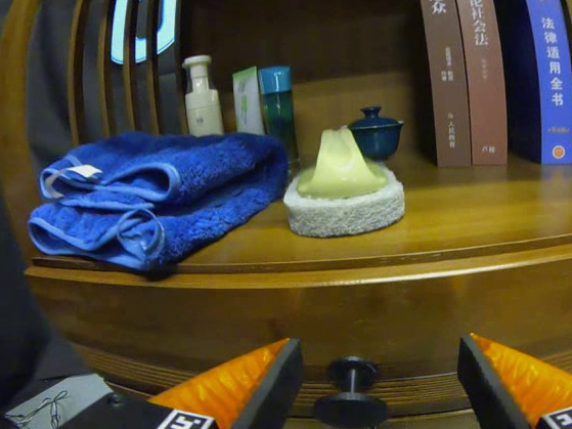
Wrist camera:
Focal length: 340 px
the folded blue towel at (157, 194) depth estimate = 193 mm
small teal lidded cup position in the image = (375, 132)
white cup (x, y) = not visible
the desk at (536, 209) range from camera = 158 mm
